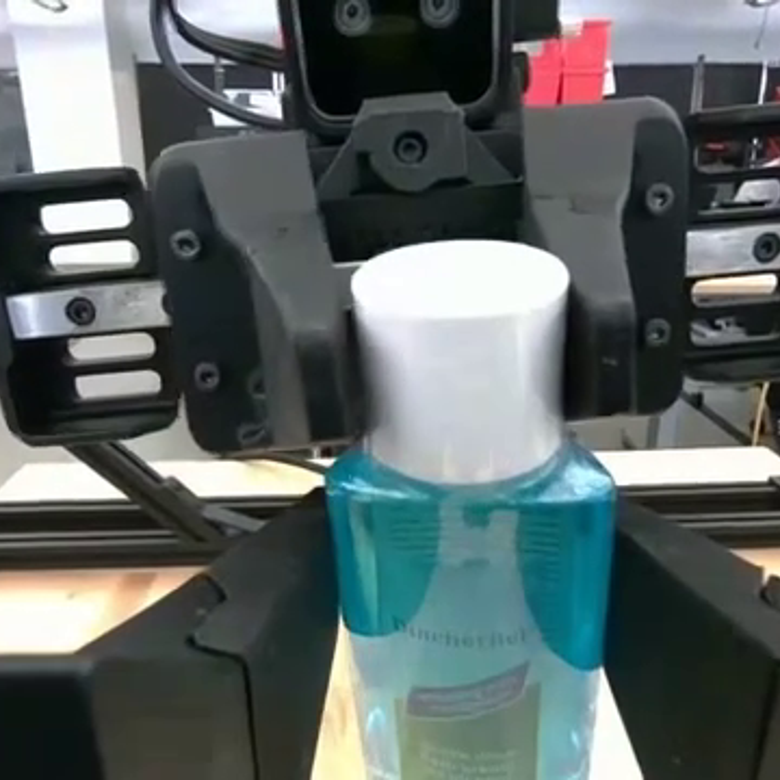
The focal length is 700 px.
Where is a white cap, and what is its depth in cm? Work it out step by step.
Location: (456, 300)
Opposite edges: (362, 361), (560, 361)
Span in the image = 560 - 362 = 198 px
True span ≈ 2.2 cm
Distance = focal length × true span / span in the image = 700 × 2.2 / 198 = 7.8 cm
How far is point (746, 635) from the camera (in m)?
0.062
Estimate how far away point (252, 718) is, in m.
0.060
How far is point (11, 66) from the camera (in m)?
4.122
